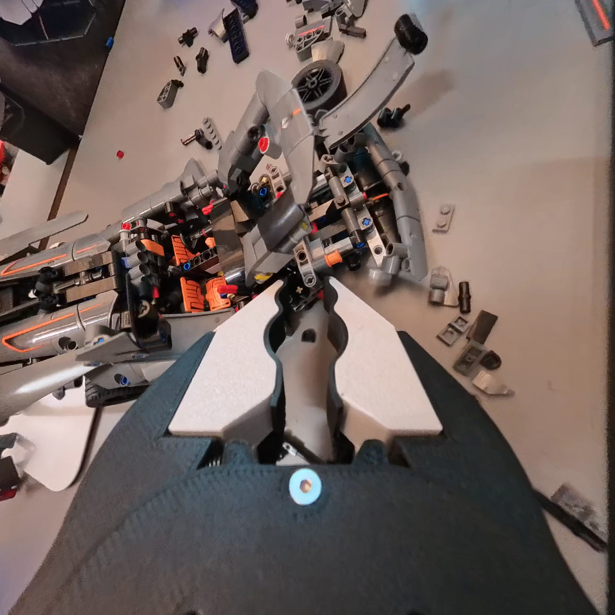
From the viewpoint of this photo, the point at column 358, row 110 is 13 centimeters away.
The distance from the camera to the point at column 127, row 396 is 17 centimeters.
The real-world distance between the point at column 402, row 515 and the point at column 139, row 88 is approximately 45 centimeters.
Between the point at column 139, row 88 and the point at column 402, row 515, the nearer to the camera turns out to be the point at column 402, row 515.
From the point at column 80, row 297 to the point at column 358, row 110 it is 17 centimeters.
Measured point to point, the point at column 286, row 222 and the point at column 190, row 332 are 8 centimeters apart.
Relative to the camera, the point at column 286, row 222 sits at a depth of 10 centimeters.
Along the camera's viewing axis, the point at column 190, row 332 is 14 centimeters out.
